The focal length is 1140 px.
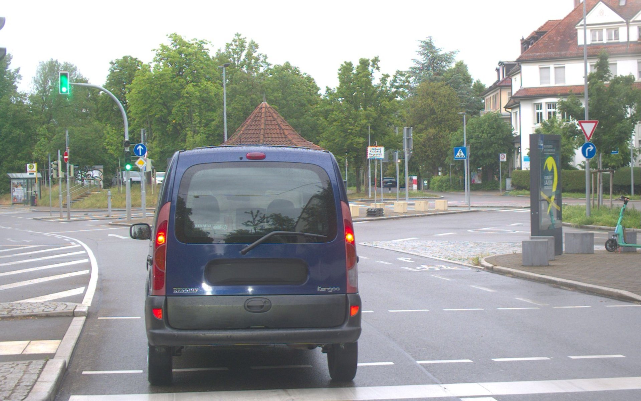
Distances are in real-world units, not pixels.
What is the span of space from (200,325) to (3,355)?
10.2ft

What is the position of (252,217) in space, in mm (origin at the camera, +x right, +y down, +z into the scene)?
(-470, 146, 8129)

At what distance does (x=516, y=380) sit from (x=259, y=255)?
2.58 m

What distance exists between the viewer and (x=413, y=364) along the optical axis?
9799 mm

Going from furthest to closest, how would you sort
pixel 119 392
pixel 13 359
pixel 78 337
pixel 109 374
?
pixel 78 337
pixel 13 359
pixel 109 374
pixel 119 392

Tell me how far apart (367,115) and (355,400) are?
68.0m

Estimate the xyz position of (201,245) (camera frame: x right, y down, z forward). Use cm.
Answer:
(-81, 34, 796)

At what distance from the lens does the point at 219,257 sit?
26.3 ft

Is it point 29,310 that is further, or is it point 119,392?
point 29,310

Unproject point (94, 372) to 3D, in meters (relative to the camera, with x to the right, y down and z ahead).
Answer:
(-1.85, 1.44, 9.43)

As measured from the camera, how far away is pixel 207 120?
78398mm

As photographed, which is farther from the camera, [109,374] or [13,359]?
[13,359]

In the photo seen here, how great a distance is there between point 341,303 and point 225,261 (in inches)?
34.8

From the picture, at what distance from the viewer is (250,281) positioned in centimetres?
805

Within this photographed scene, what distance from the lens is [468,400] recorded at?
8235 mm

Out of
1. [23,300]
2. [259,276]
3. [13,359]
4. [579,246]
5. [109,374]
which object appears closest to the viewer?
[259,276]

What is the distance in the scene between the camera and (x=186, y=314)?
7970mm

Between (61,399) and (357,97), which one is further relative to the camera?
(357,97)

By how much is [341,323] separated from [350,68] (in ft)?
223

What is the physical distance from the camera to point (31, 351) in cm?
1053

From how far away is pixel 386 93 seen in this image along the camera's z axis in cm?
7656

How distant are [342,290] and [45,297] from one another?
9.30m

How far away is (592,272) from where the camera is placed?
18660mm
